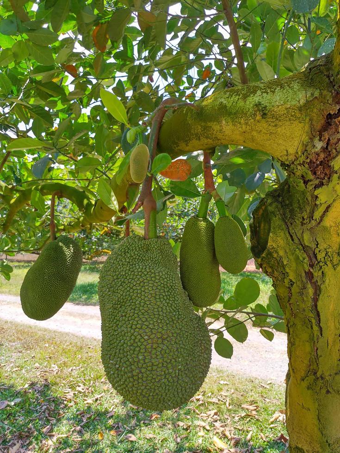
The estimated depth of the thick tree branch at [256, 116] from the camera is 1.26 m.
The broad green leaf at [25, 143] and the thick tree branch at [256, 116] sit about 0.75 m from each other.
The distance separating the surface at [152, 259] and the green jackfruit at [151, 327] is roughly 0.21 m.
